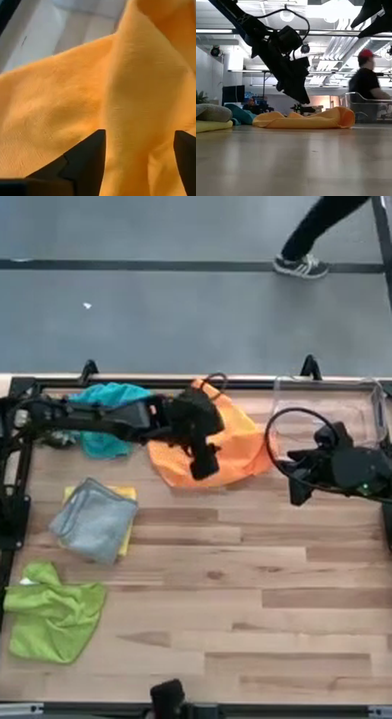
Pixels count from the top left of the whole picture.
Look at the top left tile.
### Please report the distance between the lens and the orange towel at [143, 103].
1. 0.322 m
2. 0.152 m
2.

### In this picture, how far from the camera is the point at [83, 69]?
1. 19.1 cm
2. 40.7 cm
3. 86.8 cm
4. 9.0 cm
1.

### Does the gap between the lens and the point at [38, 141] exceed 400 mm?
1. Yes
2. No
2.

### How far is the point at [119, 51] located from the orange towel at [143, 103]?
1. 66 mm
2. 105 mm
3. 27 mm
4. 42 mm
4.

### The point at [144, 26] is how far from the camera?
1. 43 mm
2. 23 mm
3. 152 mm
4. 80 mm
3.

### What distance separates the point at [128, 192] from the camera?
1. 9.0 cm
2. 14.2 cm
2.

